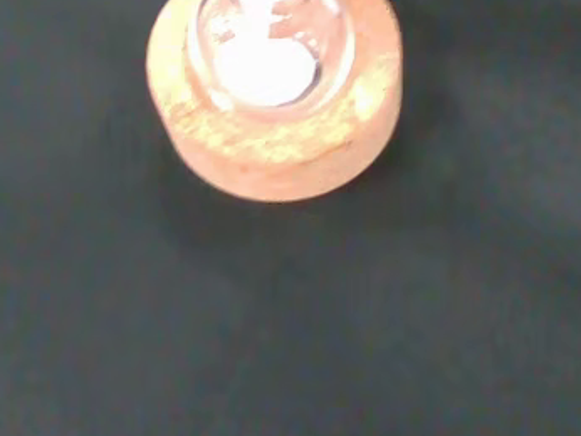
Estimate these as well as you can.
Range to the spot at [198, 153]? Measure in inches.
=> 12.2 inches
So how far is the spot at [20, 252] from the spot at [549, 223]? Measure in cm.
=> 16.5 centimetres
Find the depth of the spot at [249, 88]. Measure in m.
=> 0.301 metres
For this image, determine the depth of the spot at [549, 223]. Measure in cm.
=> 31.6 centimetres
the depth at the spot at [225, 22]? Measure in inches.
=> 11.8 inches
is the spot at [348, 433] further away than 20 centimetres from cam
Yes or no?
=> yes
